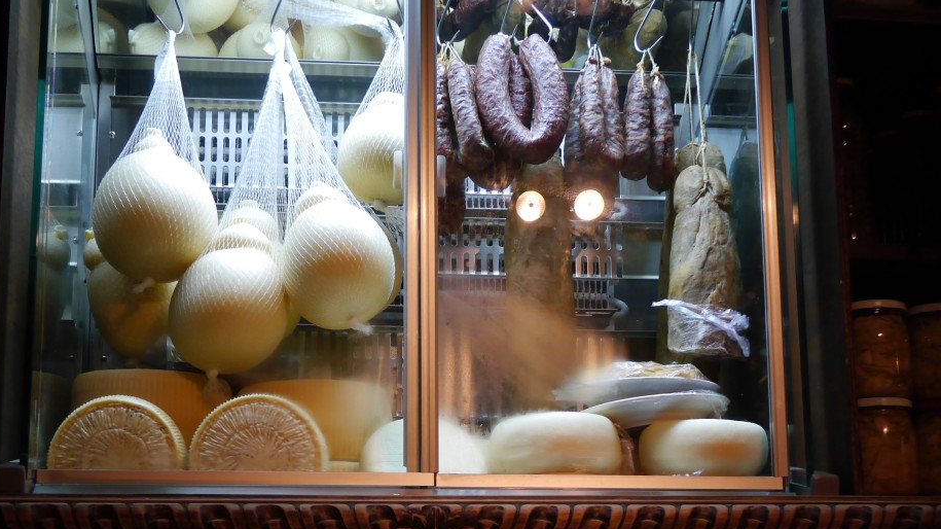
is the jar of preserved vegetable near (881, 348) over 0.4 ft wide
Answer:
no
In the actual world, the hanging cheese in net bag near (242, 256) is how far from the jar of preserved vegetable near (881, 348)?
Answer:
about 3 ft
Tell me the distance between the camera and the hanging cheese in net bag near (242, 256).
Answer:
about 7 ft
